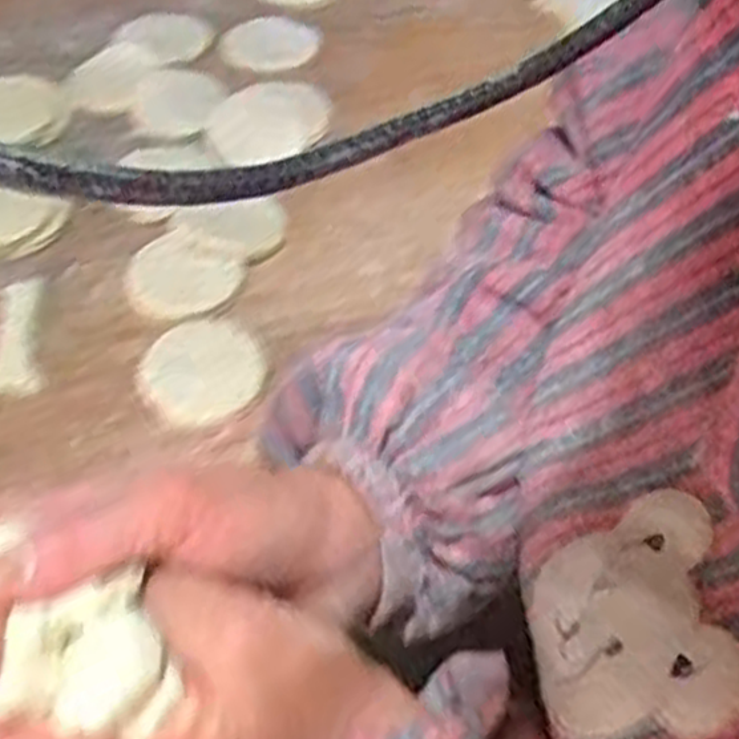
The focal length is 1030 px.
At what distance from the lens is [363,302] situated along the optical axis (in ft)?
2.253

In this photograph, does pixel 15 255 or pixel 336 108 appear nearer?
pixel 15 255

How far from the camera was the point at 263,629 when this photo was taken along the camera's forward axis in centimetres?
28.3

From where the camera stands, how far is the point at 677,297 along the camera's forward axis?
301mm

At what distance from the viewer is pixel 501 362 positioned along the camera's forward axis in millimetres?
362

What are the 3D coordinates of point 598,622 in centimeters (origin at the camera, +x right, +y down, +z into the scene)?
(6.5, 7.1, 29.0)

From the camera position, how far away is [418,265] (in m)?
0.708

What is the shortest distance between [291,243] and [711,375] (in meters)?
0.436

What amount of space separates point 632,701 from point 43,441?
431 millimetres

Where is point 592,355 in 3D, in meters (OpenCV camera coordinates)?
(0.070, -0.004, 0.323)

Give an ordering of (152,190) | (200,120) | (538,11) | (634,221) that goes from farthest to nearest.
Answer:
(538,11), (200,120), (634,221), (152,190)

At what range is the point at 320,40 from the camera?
33.87 inches

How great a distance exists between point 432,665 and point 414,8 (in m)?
0.669

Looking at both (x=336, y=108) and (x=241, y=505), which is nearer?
(x=241, y=505)

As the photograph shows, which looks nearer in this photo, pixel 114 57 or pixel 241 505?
pixel 241 505

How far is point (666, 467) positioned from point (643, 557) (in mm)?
31

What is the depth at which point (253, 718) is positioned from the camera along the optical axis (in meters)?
0.276

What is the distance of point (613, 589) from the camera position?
0.292m

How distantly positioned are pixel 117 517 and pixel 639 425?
0.159m

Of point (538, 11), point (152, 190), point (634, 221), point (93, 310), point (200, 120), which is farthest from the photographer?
point (538, 11)

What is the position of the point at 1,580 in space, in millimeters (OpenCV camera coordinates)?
(-99, 57, 279)

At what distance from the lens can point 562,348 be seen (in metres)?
0.332

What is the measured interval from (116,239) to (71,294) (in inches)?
2.15
